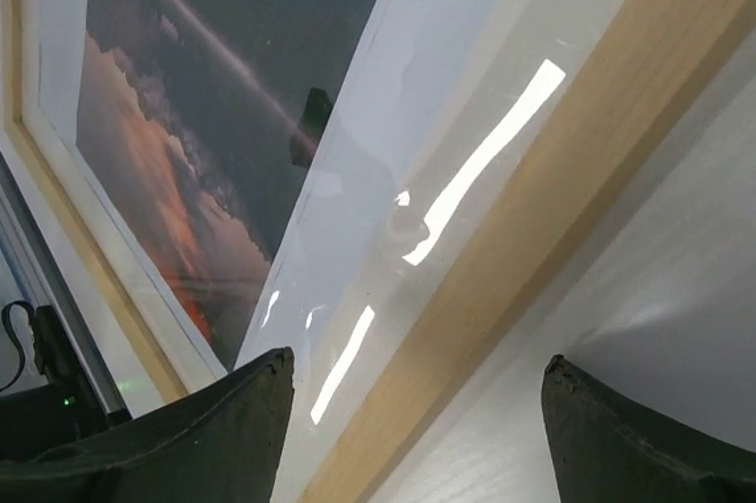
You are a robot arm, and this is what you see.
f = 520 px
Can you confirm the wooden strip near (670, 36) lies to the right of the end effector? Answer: Yes.
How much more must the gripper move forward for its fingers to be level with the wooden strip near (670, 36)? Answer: 2.7 centimetres.
